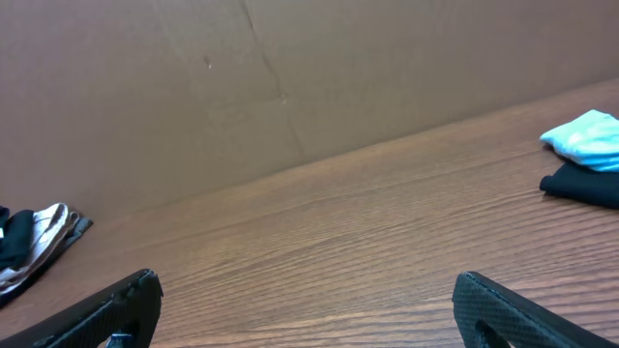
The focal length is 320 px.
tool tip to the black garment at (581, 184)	14.5 inches
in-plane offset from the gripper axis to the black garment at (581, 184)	11.3 inches to the right; 2.9 inches down
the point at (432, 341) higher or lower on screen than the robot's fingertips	lower
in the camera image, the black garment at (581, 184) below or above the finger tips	above
